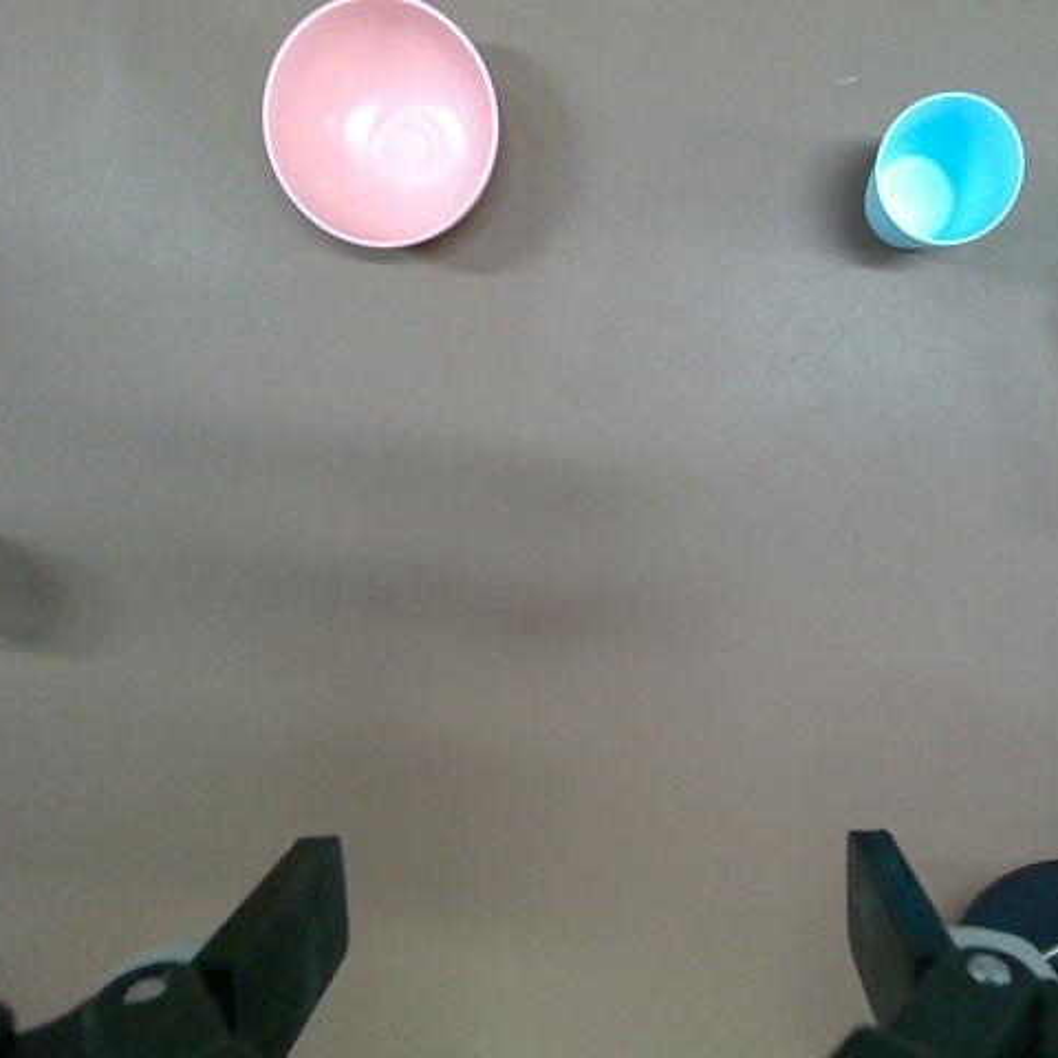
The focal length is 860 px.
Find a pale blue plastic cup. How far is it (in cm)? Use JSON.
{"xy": [946, 175], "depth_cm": 50.8}
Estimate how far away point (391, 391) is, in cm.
55.1
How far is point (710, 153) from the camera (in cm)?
51.7
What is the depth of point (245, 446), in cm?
56.2
